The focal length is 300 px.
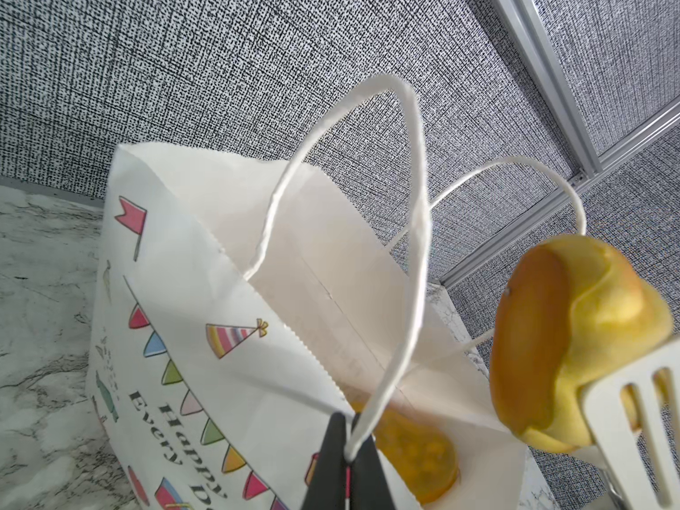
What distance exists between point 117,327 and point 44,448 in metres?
0.177

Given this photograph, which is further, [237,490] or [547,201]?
[547,201]

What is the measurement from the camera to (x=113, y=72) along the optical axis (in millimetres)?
322

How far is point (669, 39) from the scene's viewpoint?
0.524 m

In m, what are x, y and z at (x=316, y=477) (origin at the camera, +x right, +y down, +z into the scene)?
(-0.005, 0.046, 0.066)

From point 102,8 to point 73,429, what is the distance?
358 millimetres

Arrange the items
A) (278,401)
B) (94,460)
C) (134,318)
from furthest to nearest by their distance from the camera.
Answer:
(94,460)
(134,318)
(278,401)

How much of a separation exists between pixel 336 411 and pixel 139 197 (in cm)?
11.2

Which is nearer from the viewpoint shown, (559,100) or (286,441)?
(286,441)

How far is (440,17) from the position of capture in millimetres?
389

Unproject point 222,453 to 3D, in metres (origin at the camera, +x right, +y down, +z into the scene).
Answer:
(-0.052, 0.082, 0.131)

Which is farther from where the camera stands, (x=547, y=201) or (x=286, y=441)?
(x=547, y=201)

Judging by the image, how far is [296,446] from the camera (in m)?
0.107

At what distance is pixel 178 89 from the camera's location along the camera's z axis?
13.90 inches

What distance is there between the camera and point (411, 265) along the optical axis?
8.1 cm

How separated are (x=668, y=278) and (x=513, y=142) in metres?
0.419

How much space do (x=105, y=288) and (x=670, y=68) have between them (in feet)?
3.090

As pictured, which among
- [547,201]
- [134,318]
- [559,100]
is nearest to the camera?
[134,318]

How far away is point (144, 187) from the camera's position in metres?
0.123

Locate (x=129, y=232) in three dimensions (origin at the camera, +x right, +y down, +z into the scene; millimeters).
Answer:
(-92, -9, 131)

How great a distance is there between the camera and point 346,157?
500mm

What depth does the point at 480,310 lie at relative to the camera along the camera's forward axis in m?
0.847

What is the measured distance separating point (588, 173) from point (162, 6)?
87.0cm
